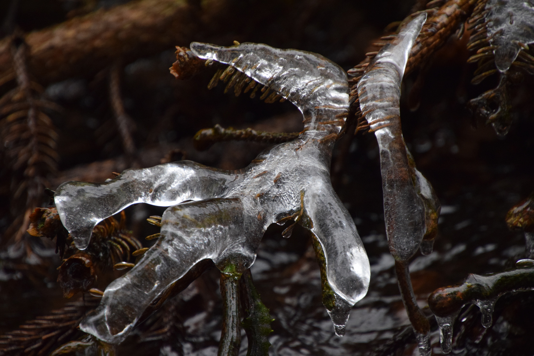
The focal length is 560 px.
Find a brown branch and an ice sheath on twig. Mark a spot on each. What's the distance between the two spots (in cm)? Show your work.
Brown branch: at (237, 135), depth ≈ 25.8 cm
Ice sheath on twig: at (234, 196), depth ≈ 21.6 cm
Gap in the image plane ≈ 2.7 cm
Depth gap = 25.8 − 21.6 = 4.2 cm
Distance = √(gap in the image plane² + depth gap²) = √(2.7² + 4.2²) = 5.0 cm
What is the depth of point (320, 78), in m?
0.23
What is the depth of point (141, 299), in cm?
18.9
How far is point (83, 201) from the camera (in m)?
0.20
